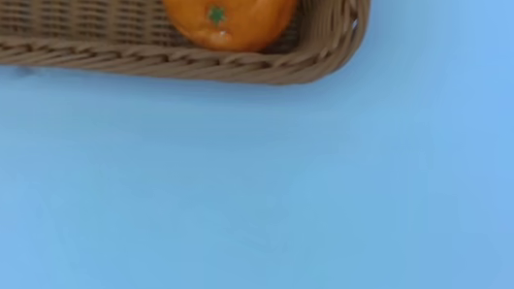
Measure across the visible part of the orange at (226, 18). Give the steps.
Physical size: about 7.2 cm
Edge pixels: (170, 18), (292, 18)
Apparent size = 292 - 170 = 122 px
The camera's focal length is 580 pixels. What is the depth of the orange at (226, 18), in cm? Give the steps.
Depth = focal length * physical size / apparent size = 580 * 7.2 / 122 = 34.2 cm
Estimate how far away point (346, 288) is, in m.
0.362
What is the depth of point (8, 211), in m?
0.384
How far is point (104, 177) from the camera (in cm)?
38.2
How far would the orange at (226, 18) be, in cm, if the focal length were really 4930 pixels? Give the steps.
Depth = focal length * physical size / apparent size = 4930 * 7.2 / 122 = 291.0 cm
